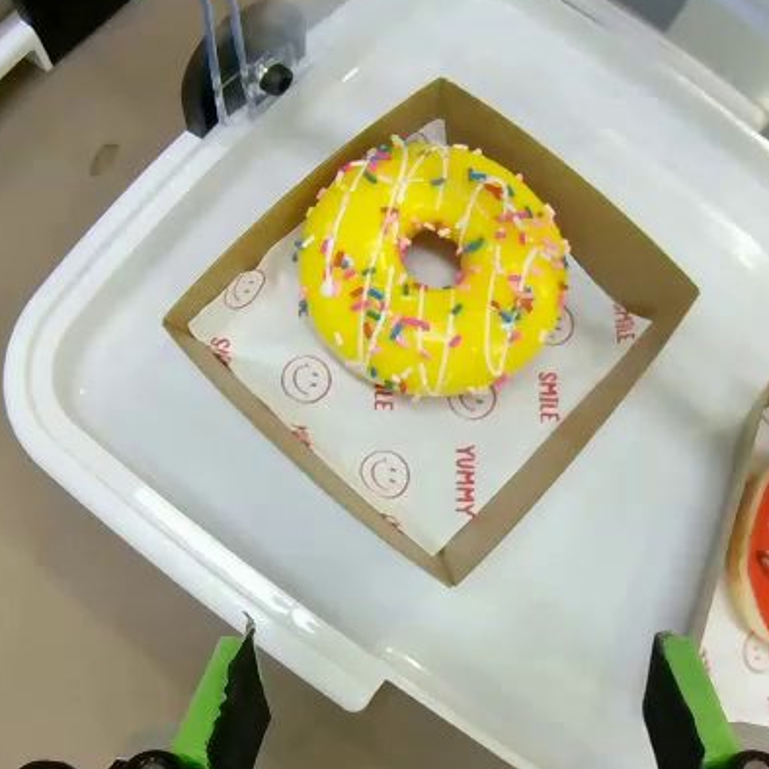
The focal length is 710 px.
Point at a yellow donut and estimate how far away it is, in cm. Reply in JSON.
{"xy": [420, 338], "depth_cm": 22.2}
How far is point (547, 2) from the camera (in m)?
0.283
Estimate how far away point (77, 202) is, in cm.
25.4
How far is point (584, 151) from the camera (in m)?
0.281
